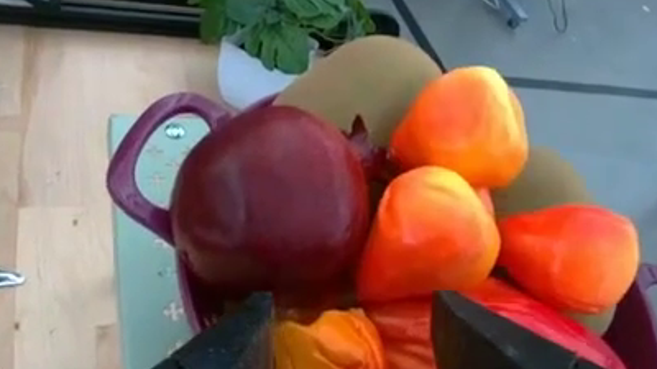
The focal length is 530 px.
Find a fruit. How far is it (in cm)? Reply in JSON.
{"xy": [459, 133], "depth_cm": 12.6}
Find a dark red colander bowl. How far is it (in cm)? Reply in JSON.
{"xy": [631, 338], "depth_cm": 16.5}
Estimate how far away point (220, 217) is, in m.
0.112
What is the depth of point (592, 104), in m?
2.459
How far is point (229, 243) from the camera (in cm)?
11.3
